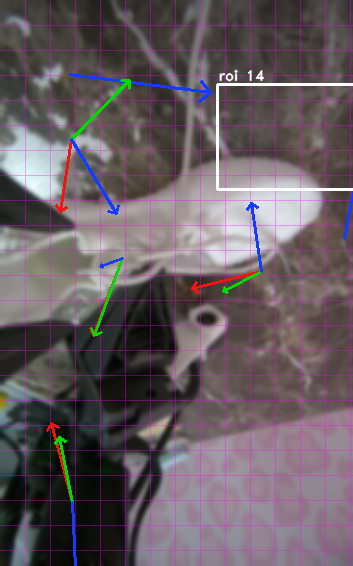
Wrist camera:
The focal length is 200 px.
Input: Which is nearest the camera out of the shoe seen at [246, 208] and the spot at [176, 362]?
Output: the shoe seen at [246, 208]
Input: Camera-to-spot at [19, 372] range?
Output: 31.4 cm
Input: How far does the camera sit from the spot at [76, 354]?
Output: 14.9 cm
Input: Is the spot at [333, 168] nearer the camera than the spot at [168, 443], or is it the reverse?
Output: the spot at [333, 168]
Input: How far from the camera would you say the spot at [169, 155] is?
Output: 16.2 cm
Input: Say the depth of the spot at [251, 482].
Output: 46.5 cm
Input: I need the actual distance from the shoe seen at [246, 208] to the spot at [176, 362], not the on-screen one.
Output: 14.7 cm
